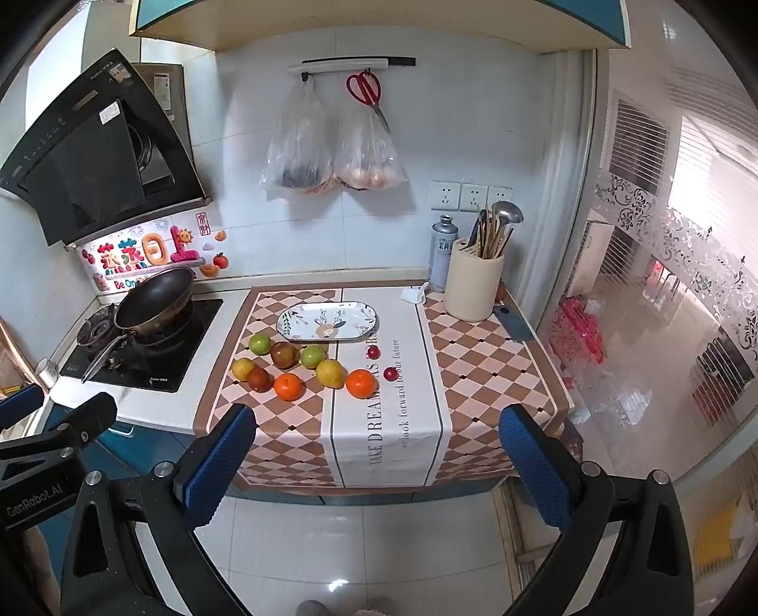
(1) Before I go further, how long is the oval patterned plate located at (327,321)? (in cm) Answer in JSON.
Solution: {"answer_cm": 28.7}
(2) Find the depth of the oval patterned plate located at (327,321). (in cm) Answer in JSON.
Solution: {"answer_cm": 82.8}
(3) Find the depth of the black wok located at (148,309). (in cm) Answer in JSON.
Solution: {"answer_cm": 77.7}
